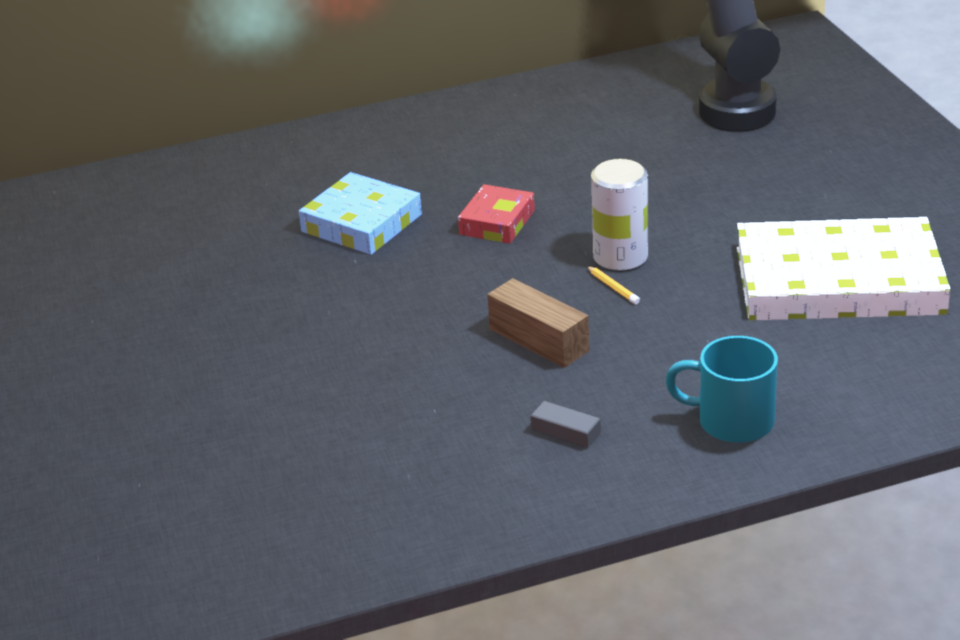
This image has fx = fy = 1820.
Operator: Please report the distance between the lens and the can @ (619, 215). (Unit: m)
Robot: 2.14 m.
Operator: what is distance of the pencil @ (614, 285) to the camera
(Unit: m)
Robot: 2.15 m.
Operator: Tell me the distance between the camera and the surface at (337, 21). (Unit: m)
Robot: 2.49 m.
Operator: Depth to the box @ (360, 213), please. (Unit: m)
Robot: 2.27 m.
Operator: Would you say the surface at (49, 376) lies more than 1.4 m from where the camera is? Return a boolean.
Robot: True
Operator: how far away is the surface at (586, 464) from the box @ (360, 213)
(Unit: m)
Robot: 0.54 m.
